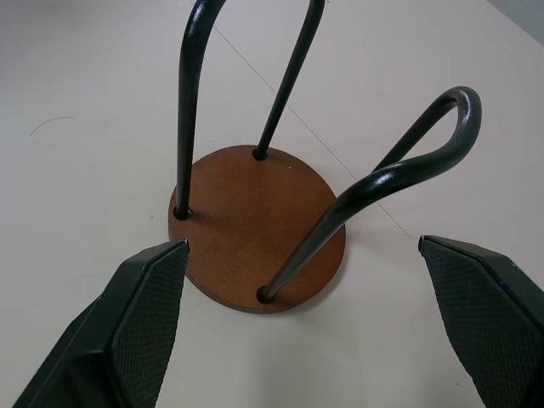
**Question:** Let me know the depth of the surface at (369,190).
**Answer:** 8.7 cm

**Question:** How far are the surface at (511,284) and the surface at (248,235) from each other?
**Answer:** 13.7 cm

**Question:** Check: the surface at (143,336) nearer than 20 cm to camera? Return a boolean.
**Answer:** True

